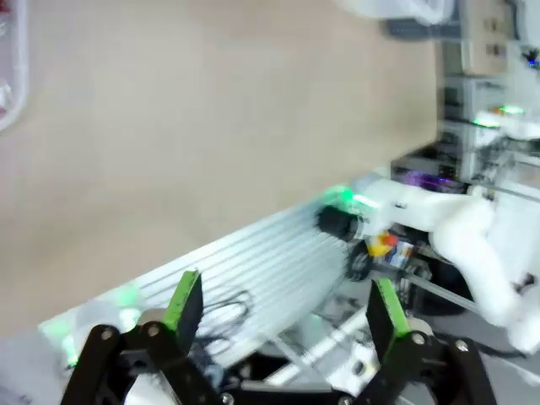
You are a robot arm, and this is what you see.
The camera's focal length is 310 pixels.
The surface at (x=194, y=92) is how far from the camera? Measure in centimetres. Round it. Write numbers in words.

Forty-four centimetres.

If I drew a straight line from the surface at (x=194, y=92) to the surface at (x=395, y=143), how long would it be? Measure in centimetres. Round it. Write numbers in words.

Fifty-five centimetres.

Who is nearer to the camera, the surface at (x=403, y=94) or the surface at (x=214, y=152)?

The surface at (x=214, y=152).

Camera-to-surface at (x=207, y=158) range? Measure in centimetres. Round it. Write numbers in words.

Forty-eight centimetres.

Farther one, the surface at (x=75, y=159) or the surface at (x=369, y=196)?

The surface at (x=369, y=196).

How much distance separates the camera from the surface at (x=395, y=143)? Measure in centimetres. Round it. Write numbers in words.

Seventy-five centimetres.

